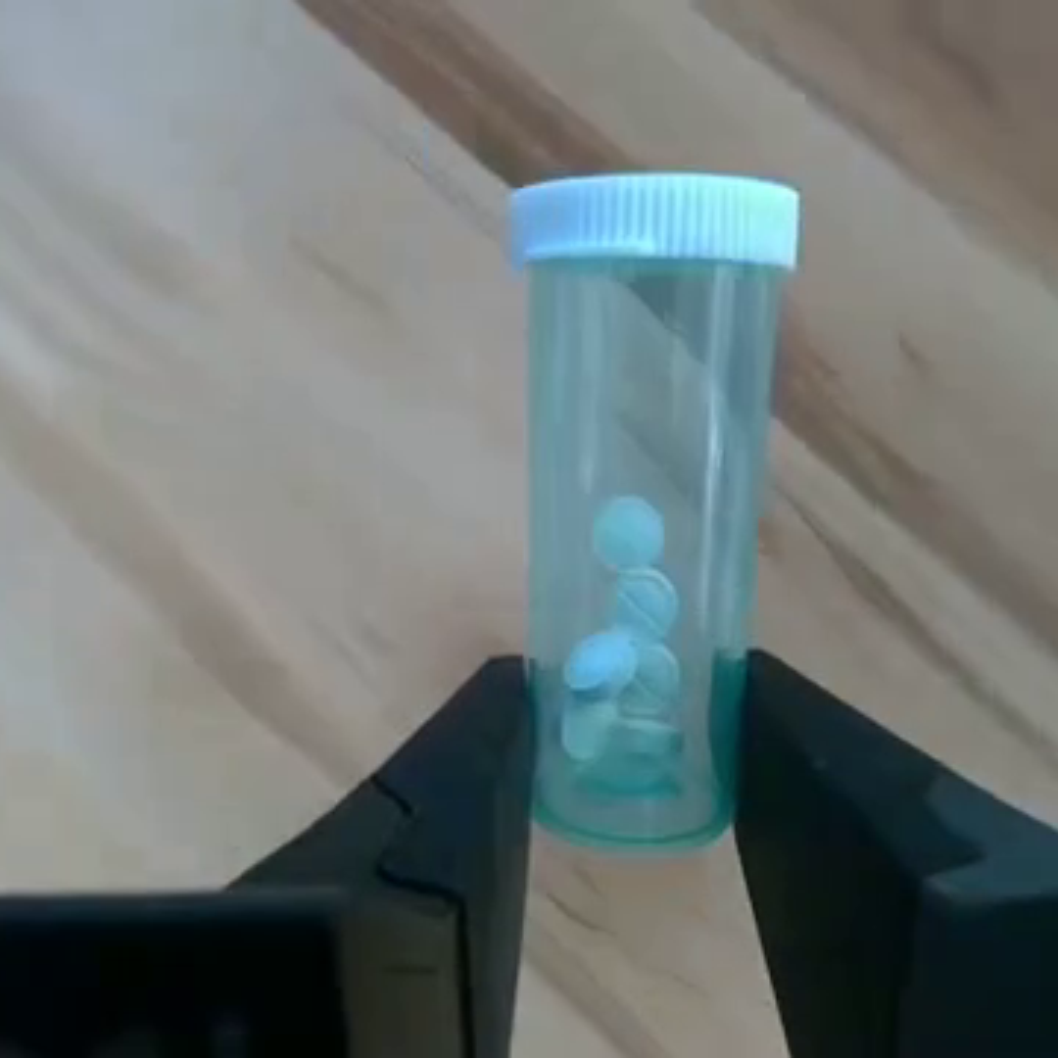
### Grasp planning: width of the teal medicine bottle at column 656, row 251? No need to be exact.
Approx. 1 in

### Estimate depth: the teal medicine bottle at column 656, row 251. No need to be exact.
Approx. 3 in

